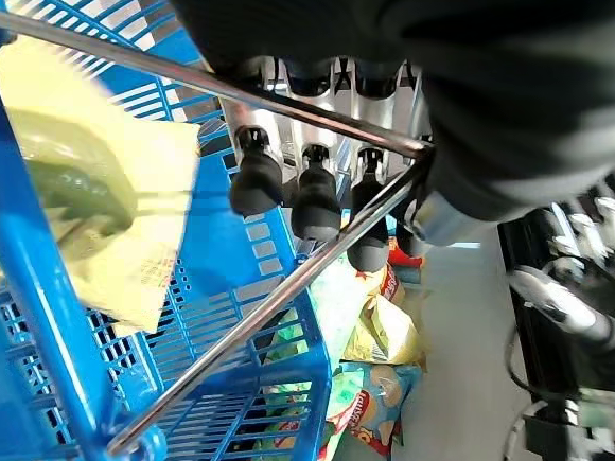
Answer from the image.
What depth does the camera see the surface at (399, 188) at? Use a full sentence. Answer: The surface at (399, 188) sits 9.1 cm from the camera.
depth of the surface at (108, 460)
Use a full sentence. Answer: The picture puts the surface at (108, 460) at a depth of 12.2 cm.
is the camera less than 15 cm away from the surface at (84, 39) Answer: yes
